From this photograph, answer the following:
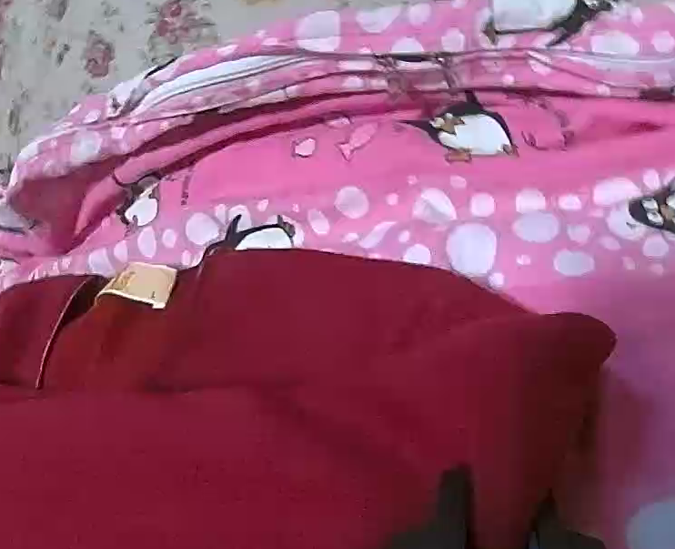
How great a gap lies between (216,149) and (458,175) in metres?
0.128

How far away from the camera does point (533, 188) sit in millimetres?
202

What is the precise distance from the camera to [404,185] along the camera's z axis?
22.3 centimetres

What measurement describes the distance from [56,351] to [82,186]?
0.337 ft

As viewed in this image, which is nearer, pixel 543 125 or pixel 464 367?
pixel 464 367

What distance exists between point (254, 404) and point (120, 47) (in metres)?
0.260

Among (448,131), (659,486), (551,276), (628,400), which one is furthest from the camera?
(448,131)

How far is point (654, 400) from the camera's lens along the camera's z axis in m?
0.124

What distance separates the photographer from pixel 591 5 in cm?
18.6

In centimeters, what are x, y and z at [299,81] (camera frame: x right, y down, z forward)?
(-1.9, -8.1, 22.9)

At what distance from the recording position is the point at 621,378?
13.4cm

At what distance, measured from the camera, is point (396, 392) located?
5.08 inches

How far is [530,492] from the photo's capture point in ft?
0.319

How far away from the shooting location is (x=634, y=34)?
0.576 feet

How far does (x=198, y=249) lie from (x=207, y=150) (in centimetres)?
5.2

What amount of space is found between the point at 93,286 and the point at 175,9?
0.506 feet

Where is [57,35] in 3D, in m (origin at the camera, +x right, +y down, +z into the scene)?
(-0.196, -0.161, 0.320)

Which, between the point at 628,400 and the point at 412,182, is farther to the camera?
the point at 412,182

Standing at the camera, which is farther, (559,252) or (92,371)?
(92,371)

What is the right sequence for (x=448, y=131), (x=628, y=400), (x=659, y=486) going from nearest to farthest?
(x=659, y=486), (x=628, y=400), (x=448, y=131)

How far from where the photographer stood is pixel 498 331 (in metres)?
0.129

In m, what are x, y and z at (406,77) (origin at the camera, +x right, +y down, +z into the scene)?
(0.025, -0.081, 0.220)

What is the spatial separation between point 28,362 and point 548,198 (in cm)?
25.8
